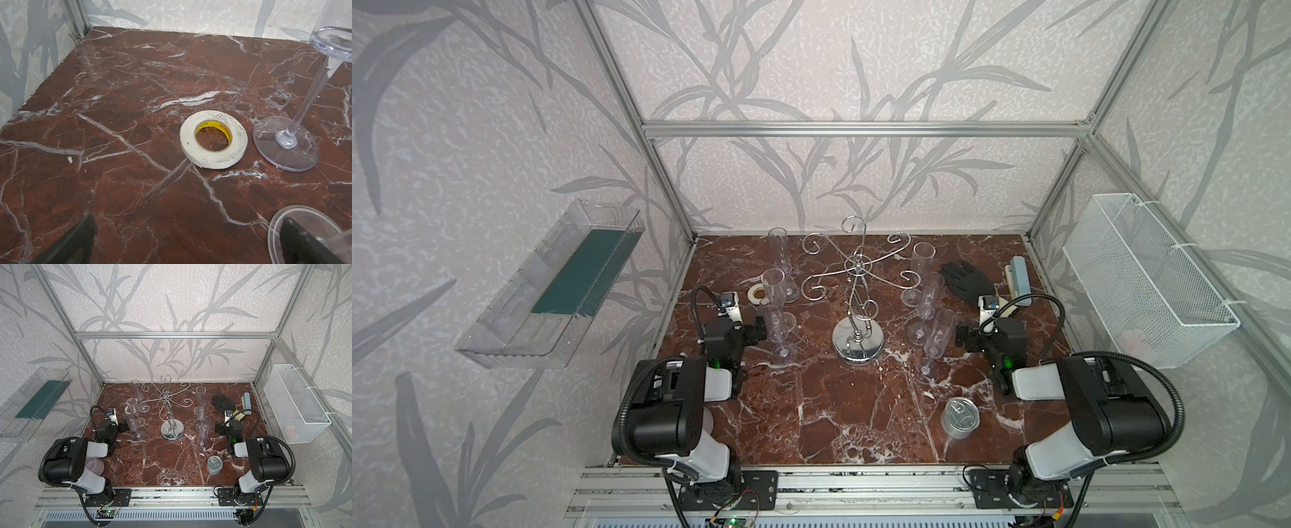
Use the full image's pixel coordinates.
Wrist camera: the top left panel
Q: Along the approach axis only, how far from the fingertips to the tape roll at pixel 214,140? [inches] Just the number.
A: 4.9
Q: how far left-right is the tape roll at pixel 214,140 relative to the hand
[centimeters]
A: 3.5 right
